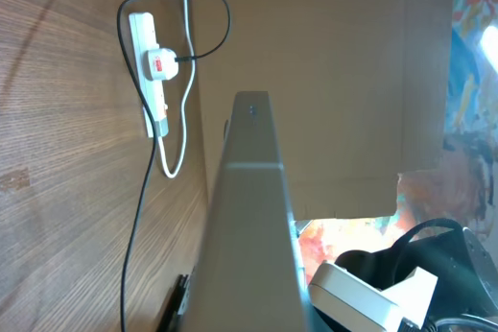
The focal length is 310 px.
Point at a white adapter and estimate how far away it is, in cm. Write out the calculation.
Pixel: (154, 59)
Endpoints: (148, 12), (167, 130)
Span in the image = sqrt((167 - 148)^2 + (130 - 12)^2) = 120 px
True span ≈ 19.9 cm
Depth = focal length * true span / span in the image = 310 * 19.9 / 120 = 51.4 cm
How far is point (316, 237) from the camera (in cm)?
262.4
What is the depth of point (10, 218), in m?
0.244
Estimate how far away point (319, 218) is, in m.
1.065
